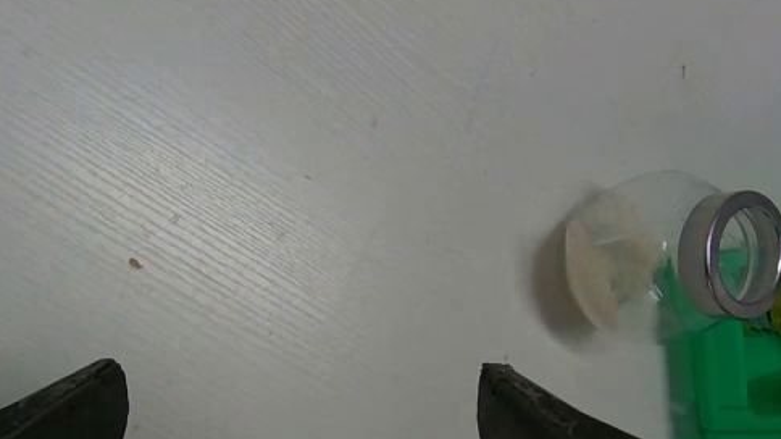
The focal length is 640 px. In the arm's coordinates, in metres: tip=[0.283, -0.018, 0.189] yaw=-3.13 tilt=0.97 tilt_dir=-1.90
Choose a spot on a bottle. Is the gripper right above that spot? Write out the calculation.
Bottle: at (668, 254)
Going straight down, the gripper lands at: (154, 341)
Error right in the picture ≈ 0.249 m
Error up in the picture ≈ 0.044 m
Picture right, in the arm's axes = (cos(yaw), sin(yaw)) = (cos(-3.13), sin(-3.13)) = (-1.000, -0.012)
Picture up, in the arm's axes = (-sin(yaw), cos(yaw)) = (0.012, -1.000)
Move = error right · picture right + error up · picture up = 0.249 · (-1.000, -0.012) + 0.044 · (0.012, -1.000) = (-0.248, -0.047) m
Goal = tip + move = (0.283, -0.018) + (-0.248, -0.047) = (0.035, -0.065) m
Length of the move = √((-0.248)² + (-0.047)²) = 0.252 m
Lined up (within 0.02 m)? 0.252 ≥ 0.02, so no
